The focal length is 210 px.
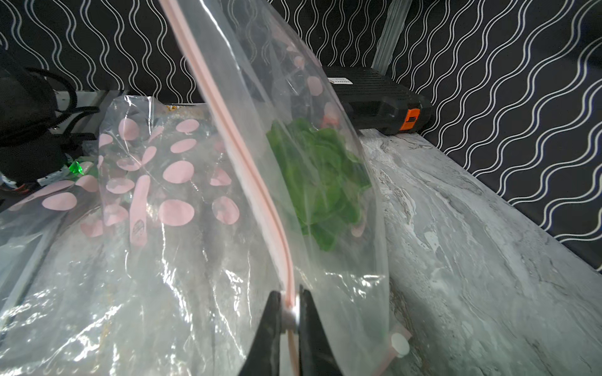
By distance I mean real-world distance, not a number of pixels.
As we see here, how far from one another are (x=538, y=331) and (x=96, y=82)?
86.9cm

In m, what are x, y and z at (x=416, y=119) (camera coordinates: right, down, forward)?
(0.304, -0.147, 0.512)

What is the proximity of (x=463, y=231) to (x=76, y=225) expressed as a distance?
0.545 metres

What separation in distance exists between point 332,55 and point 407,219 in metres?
0.510

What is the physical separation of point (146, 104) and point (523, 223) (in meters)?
0.635

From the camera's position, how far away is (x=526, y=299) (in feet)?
0.886

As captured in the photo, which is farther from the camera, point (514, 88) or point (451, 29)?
point (451, 29)

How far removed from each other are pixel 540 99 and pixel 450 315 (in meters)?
0.413

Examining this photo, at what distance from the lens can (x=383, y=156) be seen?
1.512 ft

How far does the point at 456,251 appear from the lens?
307 millimetres

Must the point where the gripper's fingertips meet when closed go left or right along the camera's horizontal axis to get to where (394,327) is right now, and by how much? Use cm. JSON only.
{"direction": "right", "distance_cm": 10.7}

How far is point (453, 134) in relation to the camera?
51.6cm

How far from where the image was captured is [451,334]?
0.748ft

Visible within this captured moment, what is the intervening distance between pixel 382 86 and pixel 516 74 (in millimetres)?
247

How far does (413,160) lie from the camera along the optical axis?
1.525ft

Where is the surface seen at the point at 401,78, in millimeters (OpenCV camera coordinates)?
(330, -297, 633)

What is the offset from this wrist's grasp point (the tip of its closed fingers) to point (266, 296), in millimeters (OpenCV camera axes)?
(-27, 55, 118)

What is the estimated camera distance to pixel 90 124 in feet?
1.309

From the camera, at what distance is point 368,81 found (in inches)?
22.43

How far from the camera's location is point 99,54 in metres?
0.462

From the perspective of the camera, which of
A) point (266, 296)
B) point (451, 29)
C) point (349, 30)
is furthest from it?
point (349, 30)

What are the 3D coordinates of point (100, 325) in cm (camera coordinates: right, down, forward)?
(-17.4, 12.0, 19.1)

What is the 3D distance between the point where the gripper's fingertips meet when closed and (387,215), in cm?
28.8

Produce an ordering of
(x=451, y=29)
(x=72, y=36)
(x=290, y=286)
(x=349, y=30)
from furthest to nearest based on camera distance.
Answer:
1. (x=349, y=30)
2. (x=451, y=29)
3. (x=72, y=36)
4. (x=290, y=286)

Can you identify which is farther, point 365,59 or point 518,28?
point 365,59

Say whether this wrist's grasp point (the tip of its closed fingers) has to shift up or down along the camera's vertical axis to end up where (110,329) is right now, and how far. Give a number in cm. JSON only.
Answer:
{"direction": "down", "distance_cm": 7.2}

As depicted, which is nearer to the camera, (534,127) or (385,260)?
(385,260)
